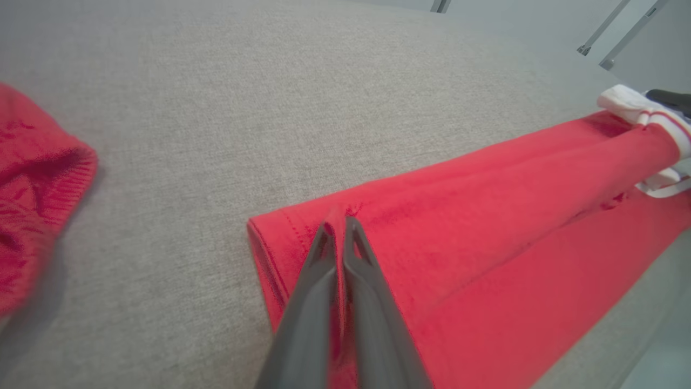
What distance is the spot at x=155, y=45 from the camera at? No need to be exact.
0.18 metres
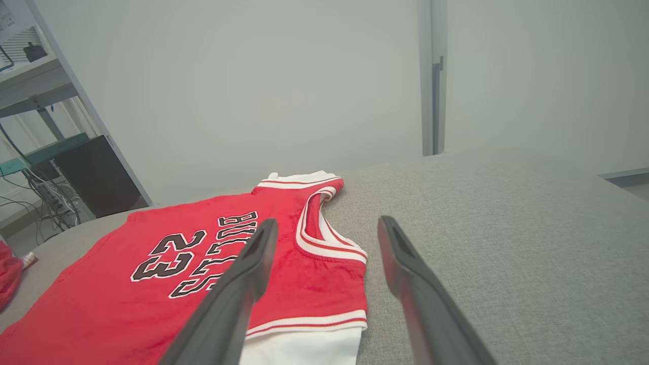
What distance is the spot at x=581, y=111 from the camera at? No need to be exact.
0.66 metres
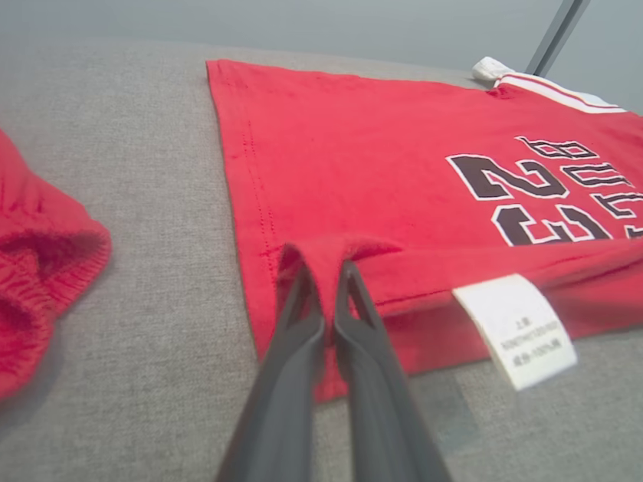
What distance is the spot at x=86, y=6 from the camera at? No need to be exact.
0.55 metres
